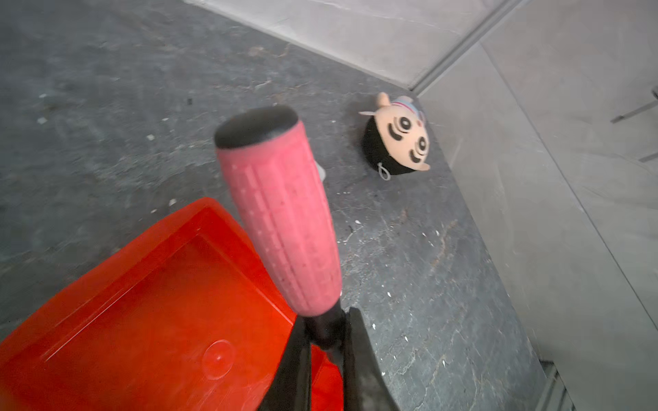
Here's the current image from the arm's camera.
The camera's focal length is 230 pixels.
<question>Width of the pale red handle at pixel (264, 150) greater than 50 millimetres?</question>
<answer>No.</answer>
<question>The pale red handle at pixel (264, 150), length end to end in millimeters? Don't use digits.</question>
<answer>Fifty-five millimetres.</answer>
